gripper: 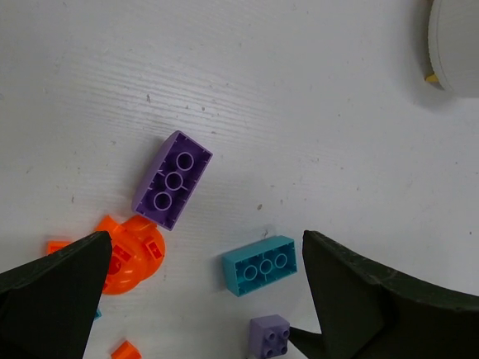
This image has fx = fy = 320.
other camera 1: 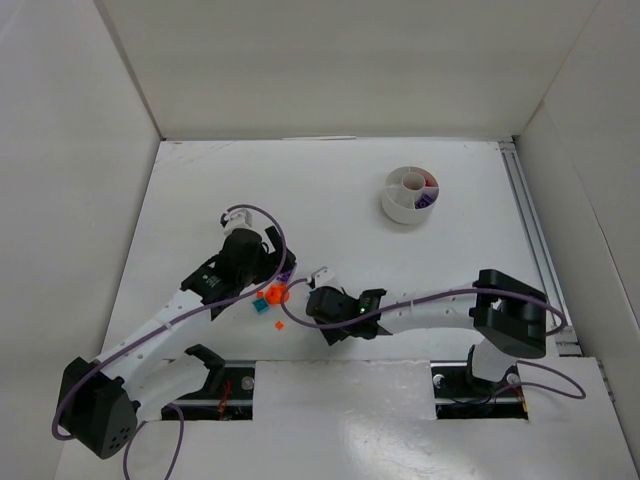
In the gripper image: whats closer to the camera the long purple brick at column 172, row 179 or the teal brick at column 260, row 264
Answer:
It looks like the long purple brick is nearer.
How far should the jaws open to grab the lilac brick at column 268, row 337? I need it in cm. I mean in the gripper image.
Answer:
Roughly 3.6 centimetres.
